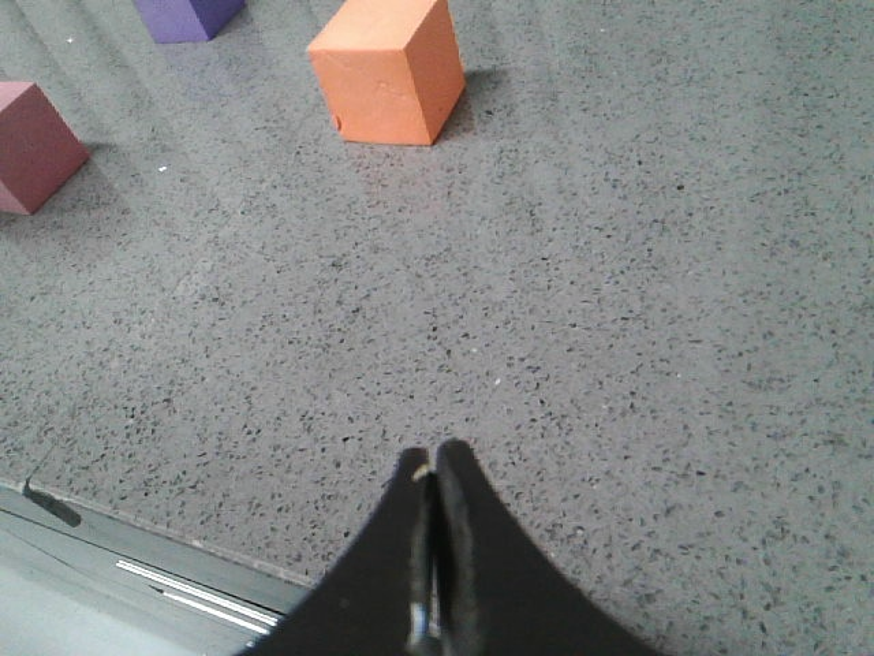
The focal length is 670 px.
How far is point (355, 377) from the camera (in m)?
0.275
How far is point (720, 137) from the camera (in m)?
0.311
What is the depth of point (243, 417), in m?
0.278
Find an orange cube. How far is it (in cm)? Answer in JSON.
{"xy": [387, 62], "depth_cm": 34.1}
